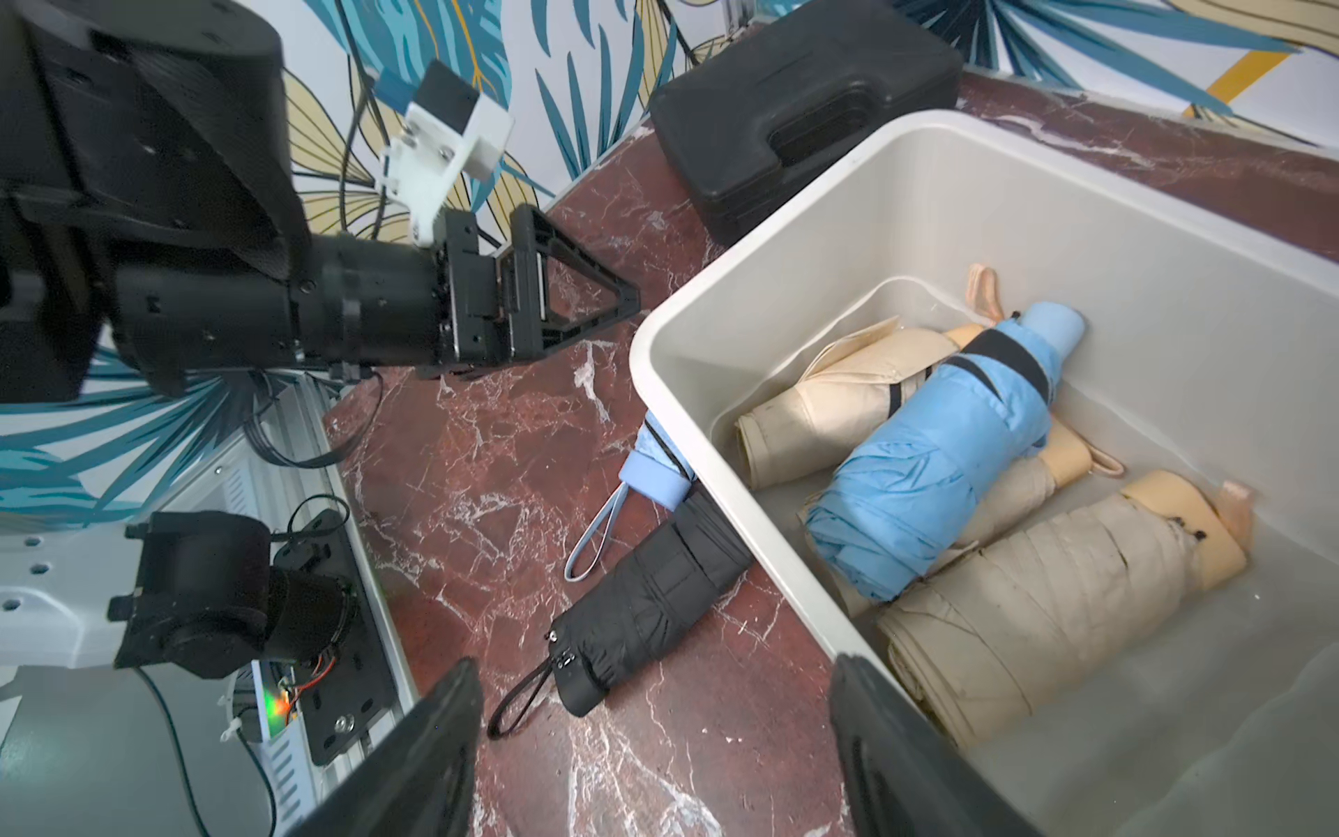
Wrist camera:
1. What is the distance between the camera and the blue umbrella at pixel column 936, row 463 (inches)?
Close to 8.9 inches.
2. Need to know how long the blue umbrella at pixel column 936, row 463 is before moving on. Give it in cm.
I make the blue umbrella at pixel column 936, row 463 about 17.2 centimeters.
